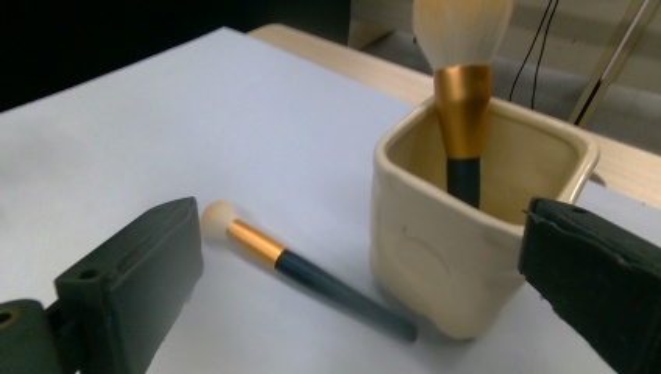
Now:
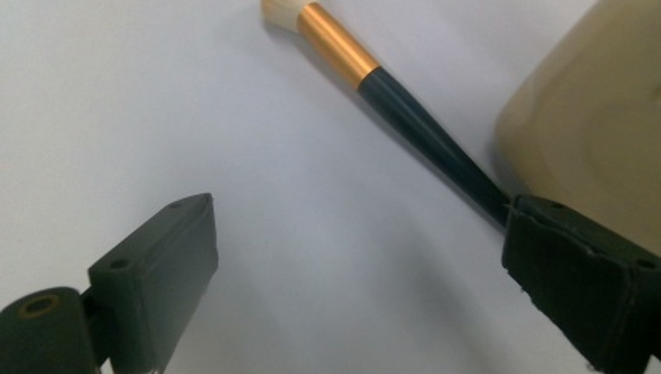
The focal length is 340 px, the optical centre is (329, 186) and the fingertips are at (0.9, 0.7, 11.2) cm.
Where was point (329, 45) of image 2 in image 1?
[250, 244]
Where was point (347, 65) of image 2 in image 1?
[264, 253]
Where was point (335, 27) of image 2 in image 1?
[252, 231]
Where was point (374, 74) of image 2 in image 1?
[284, 254]
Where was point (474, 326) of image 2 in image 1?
out of view
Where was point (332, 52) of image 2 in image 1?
[253, 247]
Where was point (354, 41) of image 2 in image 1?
[266, 237]
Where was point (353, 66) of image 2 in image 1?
[268, 253]
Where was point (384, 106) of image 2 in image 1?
[295, 274]
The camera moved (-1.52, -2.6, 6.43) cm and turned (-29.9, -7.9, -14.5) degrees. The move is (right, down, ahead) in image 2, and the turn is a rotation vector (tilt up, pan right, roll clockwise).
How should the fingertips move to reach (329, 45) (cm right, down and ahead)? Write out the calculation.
Same point in image 1: (250, 244)
Lens distortion: small
With the camera's turn undone = (250, 244) rotated by (29.9, 7.9, 14.5) degrees = (306, 46)
Parallax in x = 306 − 329 = -23 px
Pixels from centre = 306 − 329 = -23 px
Depth = (focal length × move right − pixels from centre × move ahead) / parallax = (340 × (-1.52) − (-23) × 6.43) / (-23) = (-516.8 − (-147.89)) / (-23) = -368.91 / (-23) = 16.0 cm
Right of the camera = (x − centre x) × depth / focal length = (329 − 329) × 16.0 / 340 = 0.0 cm
Down from the camera = (y − centre y) × depth / focal length = (45 − 186) × 16.0 / 340 = -6.6 cm
Offset = (right, down, depth) − fingertips = (0.0, -6.6, 16.0) − (0.9, 0.7, 11.2) = (-0.9, -7.3, 4.8) cm
If I closed now, would that point be between the fingertips? no
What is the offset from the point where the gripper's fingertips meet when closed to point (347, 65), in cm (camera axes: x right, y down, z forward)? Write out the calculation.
Same point in image 1: (264, 253)
Lens distortion: small
With the camera's turn undone = (264, 253) rotated by (29.9, 7.9, 14.5) degrees = (319, 59)
Parallax in x = 319 − 347 = -28 px
Pixels from centre = 319 − 329 = -10 px
Depth = (focal length × move right − pixels from centre × move ahead) / parallax = (340 × (-1.52) − (-10) × 6.43) / (-28) = (-516.8 − (-64.3)) / (-28) = -452.5 / (-28) = 16.2 cm
Right of the camera = (x − centre x) × depth / focal length = (347 − 329) × 16.2 / 340 = 0.9 cm
Down from the camera = (y − centre y) × depth / focal length = (65 − 186) × 16.2 / 340 = -5.8 cm
Offset = (right, down, depth) − fingertips = (0.9, -5.8, 16.2) − (0.9, 0.7, 11.2) = (0.0, -6.5, 5.0) cm
If I closed now, would that point be between the fingertips? no
